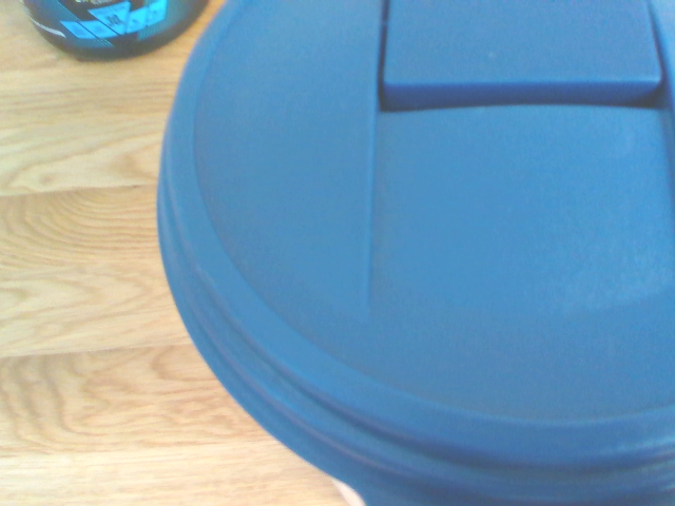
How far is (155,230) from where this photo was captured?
351mm

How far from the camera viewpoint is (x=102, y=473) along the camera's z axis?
11.43 inches

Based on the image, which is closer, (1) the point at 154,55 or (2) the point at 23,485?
(2) the point at 23,485

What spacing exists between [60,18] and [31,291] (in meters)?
0.165

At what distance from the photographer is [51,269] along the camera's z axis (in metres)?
0.344

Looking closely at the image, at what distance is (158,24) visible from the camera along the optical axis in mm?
398

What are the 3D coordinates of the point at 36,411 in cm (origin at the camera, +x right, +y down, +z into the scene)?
(-14.3, 7.8, 30.6)

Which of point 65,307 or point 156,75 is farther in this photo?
point 156,75

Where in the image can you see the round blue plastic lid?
[443,253]

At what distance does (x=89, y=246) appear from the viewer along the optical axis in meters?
0.349

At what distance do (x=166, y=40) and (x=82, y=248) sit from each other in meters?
0.149

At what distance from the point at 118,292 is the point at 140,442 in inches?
3.14

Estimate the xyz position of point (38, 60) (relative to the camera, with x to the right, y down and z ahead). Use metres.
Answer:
(-0.196, -0.122, 0.421)

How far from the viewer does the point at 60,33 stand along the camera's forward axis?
15.49 inches

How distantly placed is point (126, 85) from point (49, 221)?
10.2cm

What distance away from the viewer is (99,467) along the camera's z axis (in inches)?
11.49

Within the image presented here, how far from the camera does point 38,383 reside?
31.3 centimetres
